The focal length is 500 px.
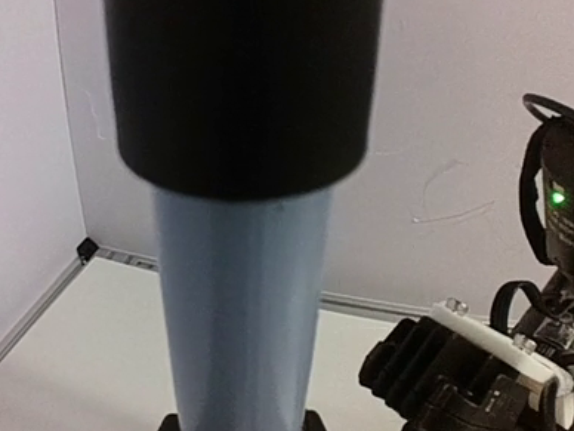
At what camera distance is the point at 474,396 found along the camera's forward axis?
113mm

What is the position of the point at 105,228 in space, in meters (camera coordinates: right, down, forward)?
(-0.256, 0.021, 0.684)

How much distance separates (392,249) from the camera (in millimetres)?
600

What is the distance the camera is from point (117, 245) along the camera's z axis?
69.5 cm

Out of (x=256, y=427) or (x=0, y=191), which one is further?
(x=0, y=191)

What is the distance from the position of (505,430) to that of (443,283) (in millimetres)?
502

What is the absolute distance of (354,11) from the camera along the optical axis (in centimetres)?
3.7

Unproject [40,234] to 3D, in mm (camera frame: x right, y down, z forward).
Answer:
(-309, 28, 584)

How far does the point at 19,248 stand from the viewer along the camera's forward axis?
545 mm

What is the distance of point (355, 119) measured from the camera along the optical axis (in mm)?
43

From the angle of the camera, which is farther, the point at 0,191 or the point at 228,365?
the point at 0,191

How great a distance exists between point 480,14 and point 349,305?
0.37 metres

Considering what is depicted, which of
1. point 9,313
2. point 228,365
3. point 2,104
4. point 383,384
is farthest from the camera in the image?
point 9,313

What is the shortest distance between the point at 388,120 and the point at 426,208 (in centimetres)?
11.3

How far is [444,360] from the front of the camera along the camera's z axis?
117 millimetres

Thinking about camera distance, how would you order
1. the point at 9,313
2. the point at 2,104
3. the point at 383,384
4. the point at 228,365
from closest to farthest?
the point at 228,365 < the point at 383,384 < the point at 2,104 < the point at 9,313

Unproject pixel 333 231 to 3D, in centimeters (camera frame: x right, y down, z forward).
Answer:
(5.6, 2.0, 60.7)

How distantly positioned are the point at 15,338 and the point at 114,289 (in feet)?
0.47

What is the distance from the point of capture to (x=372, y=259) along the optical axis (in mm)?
613

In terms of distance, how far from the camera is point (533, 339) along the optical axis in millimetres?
195

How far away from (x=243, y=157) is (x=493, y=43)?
497mm

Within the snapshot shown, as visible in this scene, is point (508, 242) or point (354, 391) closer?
point (354, 391)

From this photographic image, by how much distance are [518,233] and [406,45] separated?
0.839 feet
